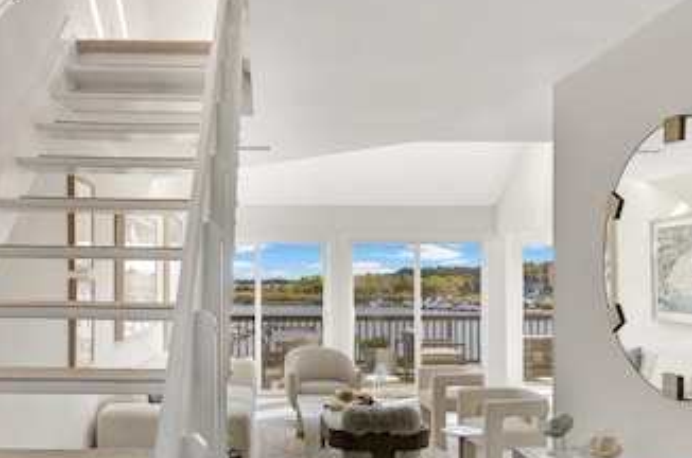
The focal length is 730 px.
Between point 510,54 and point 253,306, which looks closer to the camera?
point 510,54

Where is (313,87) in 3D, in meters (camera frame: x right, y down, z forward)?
(-0.17, -0.67, 3.56)

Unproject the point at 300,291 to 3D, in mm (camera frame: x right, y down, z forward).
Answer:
(-618, 838, 9548)

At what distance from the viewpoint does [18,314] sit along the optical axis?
2.00m

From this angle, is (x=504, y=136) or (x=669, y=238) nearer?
(x=669, y=238)

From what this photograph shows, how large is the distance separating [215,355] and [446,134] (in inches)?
140

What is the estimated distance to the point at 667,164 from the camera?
103 inches

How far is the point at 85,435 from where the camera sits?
369 centimetres

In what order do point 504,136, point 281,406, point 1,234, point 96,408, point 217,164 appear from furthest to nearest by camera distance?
point 281,406 > point 504,136 > point 96,408 > point 1,234 > point 217,164

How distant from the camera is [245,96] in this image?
3636 mm

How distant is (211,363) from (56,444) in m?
2.33

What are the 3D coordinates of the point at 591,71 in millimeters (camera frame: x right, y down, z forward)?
(1023, -657, 3228)

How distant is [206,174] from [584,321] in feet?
6.89

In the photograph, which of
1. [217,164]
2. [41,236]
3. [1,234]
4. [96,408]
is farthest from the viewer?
[96,408]

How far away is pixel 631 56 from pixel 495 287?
269 inches

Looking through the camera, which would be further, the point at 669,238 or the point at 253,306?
the point at 253,306

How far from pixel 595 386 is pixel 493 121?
181cm

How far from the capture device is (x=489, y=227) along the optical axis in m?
9.60

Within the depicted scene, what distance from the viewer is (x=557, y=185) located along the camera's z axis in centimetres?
348

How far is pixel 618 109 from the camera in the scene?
3.00 metres

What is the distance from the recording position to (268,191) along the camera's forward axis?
9.19 m

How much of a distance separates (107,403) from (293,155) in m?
2.33

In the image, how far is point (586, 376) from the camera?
3.15 m
